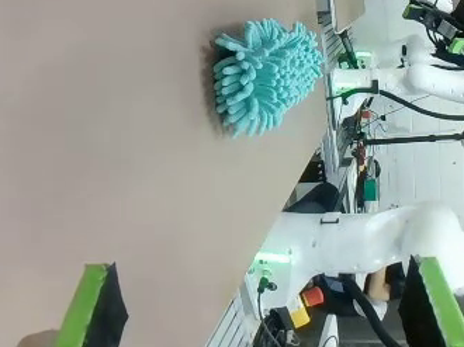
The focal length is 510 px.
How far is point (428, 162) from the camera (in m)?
4.333
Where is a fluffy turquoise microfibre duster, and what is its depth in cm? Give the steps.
Position in the image: (272, 68)
Endpoints: (263, 20), (274, 126)
Apparent size = √((274 - 263)² + (126 - 20)²) = 107 px
Physical size ≈ 10.7 cm
Distance = focal length · physical size / apparent size = 510 · 10.7 / 107 = 51.0 cm
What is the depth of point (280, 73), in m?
0.499
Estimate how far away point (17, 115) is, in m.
0.233
